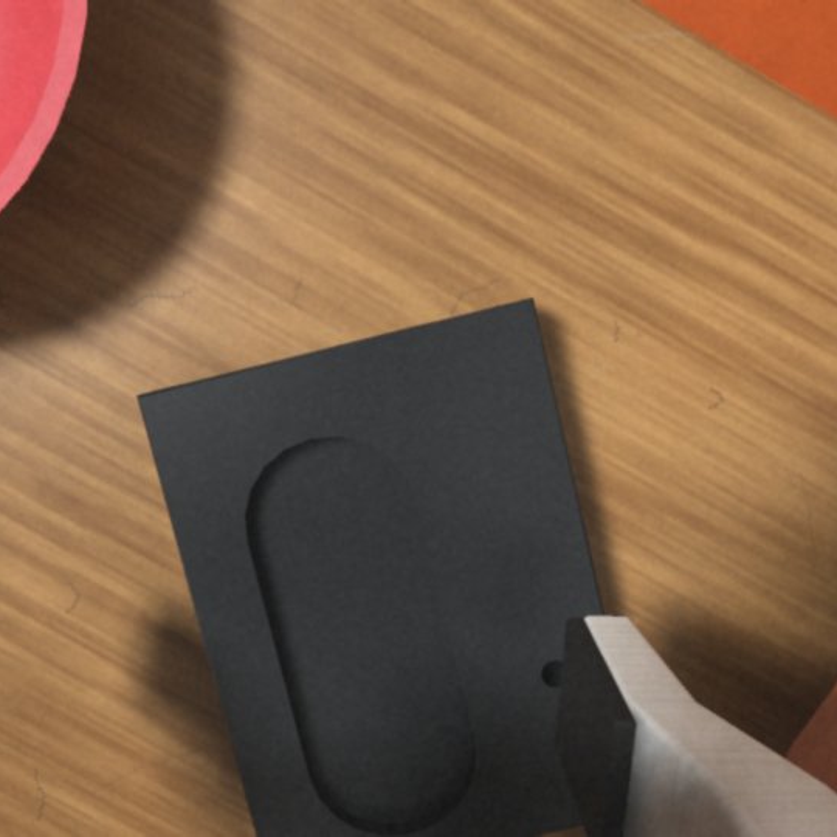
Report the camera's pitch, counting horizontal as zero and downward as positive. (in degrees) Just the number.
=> 83
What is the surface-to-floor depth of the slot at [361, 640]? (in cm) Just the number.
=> 0.4
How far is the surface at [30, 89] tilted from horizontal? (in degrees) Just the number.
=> 49
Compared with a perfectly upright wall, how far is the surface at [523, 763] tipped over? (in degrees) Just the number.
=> 90
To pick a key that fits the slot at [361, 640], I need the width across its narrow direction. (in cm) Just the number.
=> 2.7
